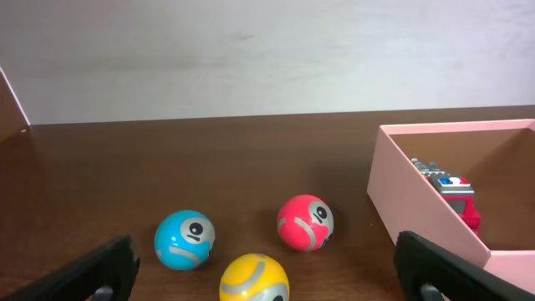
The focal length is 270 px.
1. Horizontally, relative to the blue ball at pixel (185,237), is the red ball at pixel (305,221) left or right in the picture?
Right.
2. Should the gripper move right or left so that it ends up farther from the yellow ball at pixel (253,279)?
Right.
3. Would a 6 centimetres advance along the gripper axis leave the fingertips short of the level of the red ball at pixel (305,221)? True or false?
True.
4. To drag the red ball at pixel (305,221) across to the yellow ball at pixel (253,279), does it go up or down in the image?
Down.
